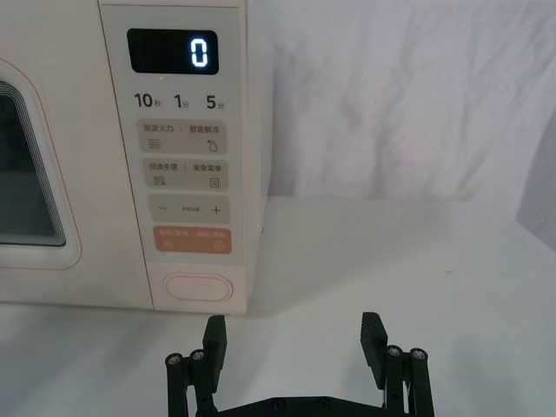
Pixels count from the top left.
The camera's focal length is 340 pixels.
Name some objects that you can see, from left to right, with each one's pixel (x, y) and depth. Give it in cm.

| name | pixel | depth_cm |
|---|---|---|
| white microwave oven | [135, 135] | 22.4 |
| white cloth curtain | [382, 99] | 55.0 |

